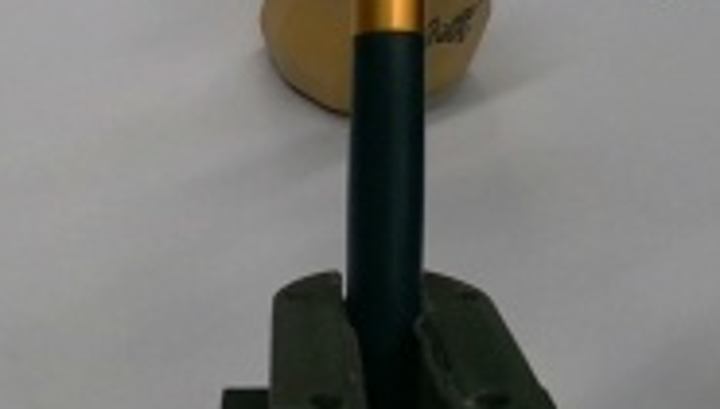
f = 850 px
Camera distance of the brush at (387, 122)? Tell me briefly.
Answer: The camera is separated from the brush at (387, 122) by 0.081 meters.
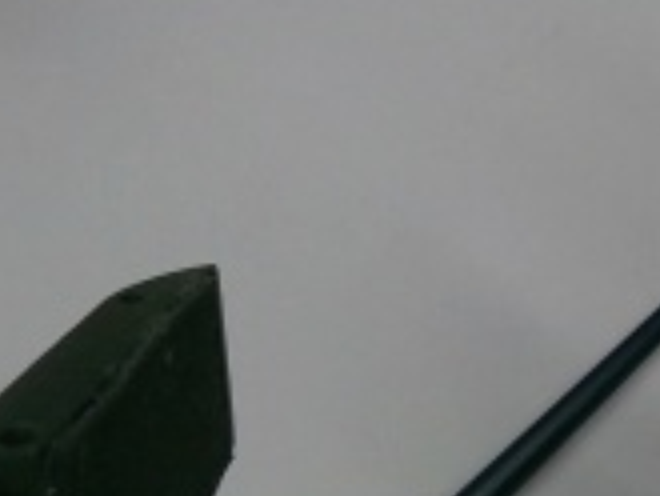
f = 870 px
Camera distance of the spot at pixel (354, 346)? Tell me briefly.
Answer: The camera is separated from the spot at pixel (354, 346) by 0.187 meters.
